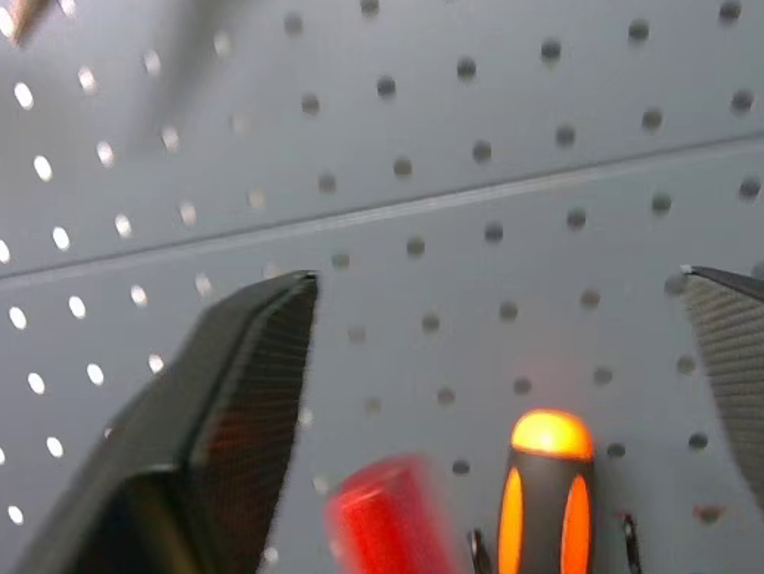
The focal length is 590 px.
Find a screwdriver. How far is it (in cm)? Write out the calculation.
Location: (546, 521)
Opposite edges: (503, 497), (592, 497)
Size in pixels = 592 − 503 = 89 px
Actual size ≈ 2.5 cm
Distance from the camera = focal length × actual size ÷ size in pixels = 590 × 2.5 ÷ 89 = 16.6 cm
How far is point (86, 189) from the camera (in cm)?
18.8
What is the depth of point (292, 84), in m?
0.178
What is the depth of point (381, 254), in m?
0.186
